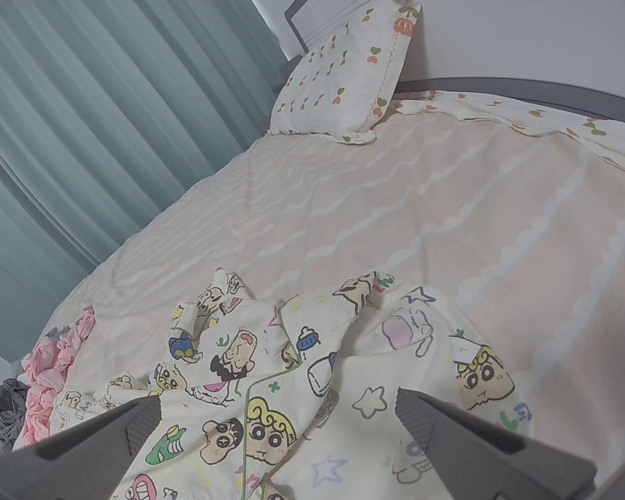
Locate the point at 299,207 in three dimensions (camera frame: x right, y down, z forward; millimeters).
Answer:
(-20, -70, 419)

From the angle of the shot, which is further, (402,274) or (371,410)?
(402,274)

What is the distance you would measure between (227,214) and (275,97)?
1.178 m

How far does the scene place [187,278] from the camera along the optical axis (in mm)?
427

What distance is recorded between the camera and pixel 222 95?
4.114ft

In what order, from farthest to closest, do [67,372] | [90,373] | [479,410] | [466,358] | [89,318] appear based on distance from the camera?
[89,318]
[67,372]
[90,373]
[466,358]
[479,410]

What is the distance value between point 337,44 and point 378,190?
0.582 m

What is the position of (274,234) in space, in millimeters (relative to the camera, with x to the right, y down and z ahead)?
(-58, -25, 394)

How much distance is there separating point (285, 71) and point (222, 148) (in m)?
0.547

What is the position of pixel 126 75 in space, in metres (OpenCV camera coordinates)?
(-0.914, -0.933, 0.950)

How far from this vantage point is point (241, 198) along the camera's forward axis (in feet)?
1.985

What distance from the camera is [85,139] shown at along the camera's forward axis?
3.214ft

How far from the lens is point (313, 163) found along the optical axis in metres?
0.544

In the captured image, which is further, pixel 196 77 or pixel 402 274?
pixel 196 77

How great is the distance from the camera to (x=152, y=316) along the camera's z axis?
14.95 inches

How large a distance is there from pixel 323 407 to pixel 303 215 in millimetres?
288

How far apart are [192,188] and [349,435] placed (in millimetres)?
1184

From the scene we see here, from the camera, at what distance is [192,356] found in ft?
0.820

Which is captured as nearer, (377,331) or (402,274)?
(377,331)

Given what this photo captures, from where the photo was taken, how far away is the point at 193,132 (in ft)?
4.049

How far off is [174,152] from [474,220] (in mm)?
1435

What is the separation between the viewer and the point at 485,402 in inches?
4.91

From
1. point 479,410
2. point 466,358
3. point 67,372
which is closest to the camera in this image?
point 479,410
